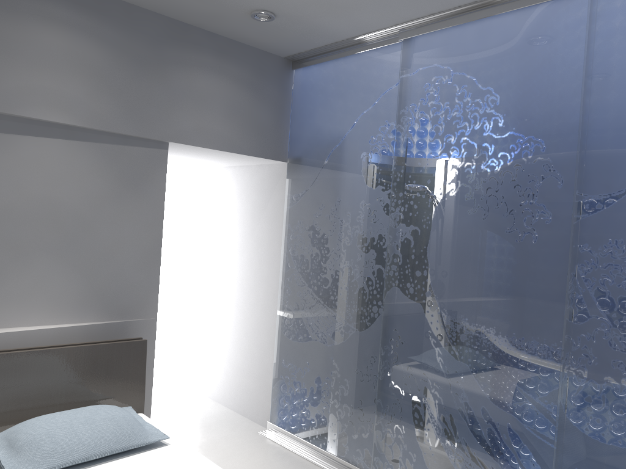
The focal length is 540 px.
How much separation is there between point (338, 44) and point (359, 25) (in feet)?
1.12

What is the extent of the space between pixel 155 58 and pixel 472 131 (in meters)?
1.89

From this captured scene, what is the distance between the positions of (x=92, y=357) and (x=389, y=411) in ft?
5.53

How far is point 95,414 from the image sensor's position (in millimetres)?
2570

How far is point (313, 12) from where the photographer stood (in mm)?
3068

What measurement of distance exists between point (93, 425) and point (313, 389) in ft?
5.14

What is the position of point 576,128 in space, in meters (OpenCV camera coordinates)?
(1.18, -0.48, 2.43)

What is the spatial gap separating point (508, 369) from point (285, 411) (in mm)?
1811

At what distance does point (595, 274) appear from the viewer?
2326mm

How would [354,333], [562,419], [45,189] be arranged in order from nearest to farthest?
[562,419] < [45,189] < [354,333]

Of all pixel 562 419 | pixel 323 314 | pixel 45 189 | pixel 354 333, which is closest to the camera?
pixel 562 419

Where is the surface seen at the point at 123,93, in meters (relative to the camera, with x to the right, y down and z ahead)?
(-1.09, -0.81, 3.12)

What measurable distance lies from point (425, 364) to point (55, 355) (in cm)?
195

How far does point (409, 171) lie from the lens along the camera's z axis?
10.2 ft

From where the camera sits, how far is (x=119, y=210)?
126 inches

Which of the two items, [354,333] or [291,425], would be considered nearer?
[354,333]

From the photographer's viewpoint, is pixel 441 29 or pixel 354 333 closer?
pixel 441 29

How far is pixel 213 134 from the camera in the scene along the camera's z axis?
11.7ft

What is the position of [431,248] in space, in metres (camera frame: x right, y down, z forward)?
(0.65, 0.08, 2.99)

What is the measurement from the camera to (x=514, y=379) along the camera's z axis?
2.60m

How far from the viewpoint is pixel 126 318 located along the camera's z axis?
326 centimetres

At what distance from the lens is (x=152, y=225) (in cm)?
333

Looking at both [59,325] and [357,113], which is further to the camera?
[357,113]
